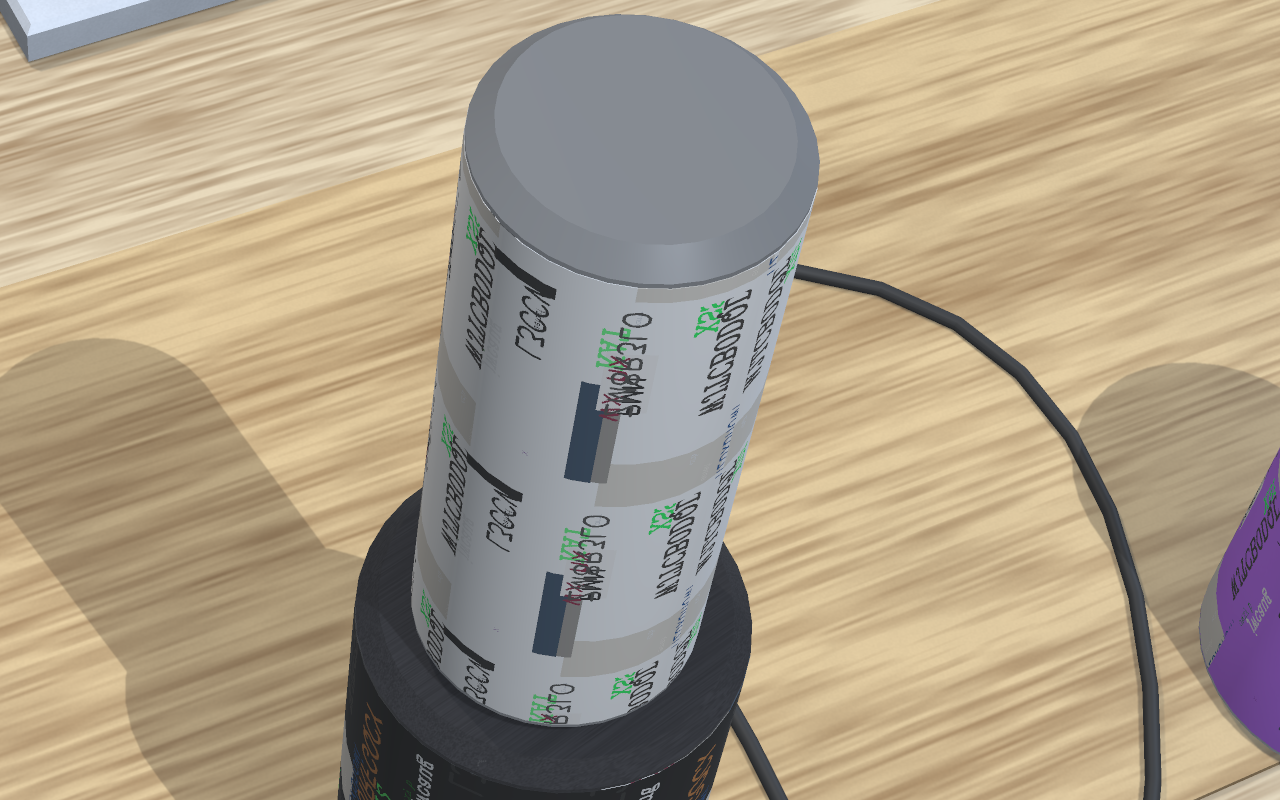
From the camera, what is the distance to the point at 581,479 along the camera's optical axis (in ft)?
1.48

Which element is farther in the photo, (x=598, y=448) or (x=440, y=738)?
(x=440, y=738)

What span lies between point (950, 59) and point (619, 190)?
43.1 cm

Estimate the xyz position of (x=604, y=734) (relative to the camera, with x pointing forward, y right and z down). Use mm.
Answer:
(518, -6, 60)

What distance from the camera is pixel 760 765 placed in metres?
0.68

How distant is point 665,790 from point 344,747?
0.07 meters

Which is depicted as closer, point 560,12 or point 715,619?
point 715,619

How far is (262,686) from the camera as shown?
68.2 cm

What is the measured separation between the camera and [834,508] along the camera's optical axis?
733 mm

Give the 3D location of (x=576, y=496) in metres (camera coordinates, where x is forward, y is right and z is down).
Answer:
(0.456, -0.010, 0.015)

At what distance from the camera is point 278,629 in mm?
692

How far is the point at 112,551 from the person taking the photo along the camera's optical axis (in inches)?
27.51

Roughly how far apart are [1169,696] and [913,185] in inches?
6.65

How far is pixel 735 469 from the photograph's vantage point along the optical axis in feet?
1.55

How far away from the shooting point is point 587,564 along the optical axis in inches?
18.55

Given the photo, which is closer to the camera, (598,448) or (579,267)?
(579,267)

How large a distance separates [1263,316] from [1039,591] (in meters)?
0.12

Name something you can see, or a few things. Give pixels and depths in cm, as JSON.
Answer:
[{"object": "can", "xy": [602, 358], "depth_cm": 42.7}]
